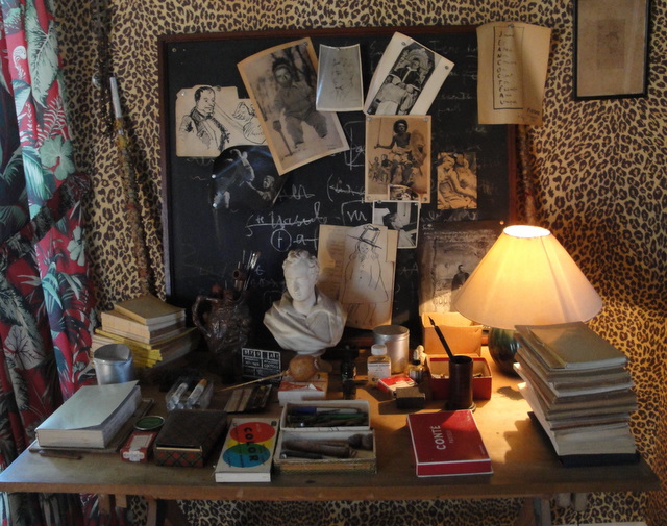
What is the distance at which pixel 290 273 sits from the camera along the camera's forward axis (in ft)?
5.31

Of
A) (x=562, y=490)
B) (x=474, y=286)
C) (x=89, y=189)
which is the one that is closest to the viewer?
(x=562, y=490)

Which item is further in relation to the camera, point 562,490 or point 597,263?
point 597,263

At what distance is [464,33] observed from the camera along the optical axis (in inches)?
68.8

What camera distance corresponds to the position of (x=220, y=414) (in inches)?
55.7

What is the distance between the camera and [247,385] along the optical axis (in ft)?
5.36

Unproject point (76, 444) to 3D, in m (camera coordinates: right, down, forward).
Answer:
(-0.60, 0.42, 1.35)

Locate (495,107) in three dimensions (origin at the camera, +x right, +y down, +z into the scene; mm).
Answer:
(491, -471, 1768)

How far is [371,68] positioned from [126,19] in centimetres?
76

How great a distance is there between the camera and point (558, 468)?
128 cm

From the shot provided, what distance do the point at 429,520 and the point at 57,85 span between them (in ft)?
6.11

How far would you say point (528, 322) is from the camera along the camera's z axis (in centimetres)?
150

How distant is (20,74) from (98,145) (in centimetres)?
30

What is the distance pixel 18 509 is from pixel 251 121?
136cm

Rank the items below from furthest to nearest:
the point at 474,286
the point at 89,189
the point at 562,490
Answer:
the point at 89,189 → the point at 474,286 → the point at 562,490

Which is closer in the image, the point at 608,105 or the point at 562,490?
the point at 562,490

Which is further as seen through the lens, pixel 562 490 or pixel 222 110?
pixel 222 110

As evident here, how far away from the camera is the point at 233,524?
2.08m

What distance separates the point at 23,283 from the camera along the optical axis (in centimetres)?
176

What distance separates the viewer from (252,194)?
181 cm

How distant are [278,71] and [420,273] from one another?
76 cm

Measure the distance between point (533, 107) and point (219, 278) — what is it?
111 cm

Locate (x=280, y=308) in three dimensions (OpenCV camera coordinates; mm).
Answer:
(-155, 135, 1720)
